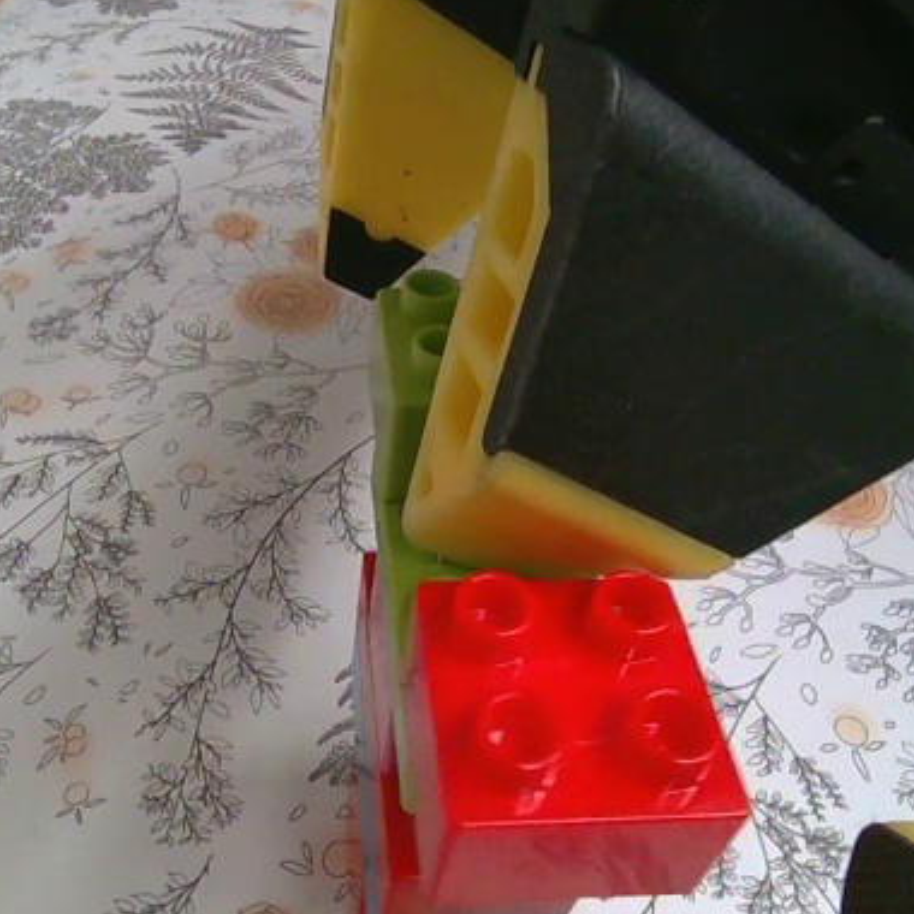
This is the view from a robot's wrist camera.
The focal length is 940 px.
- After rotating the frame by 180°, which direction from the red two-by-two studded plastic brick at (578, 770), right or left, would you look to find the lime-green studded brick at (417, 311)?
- Right
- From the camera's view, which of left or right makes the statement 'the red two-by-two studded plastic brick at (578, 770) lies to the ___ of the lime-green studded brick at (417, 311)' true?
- Right
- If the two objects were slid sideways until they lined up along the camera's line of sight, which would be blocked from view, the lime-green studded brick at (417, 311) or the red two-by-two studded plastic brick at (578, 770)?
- The lime-green studded brick
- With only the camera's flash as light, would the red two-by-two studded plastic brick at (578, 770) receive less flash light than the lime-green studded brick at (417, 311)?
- No
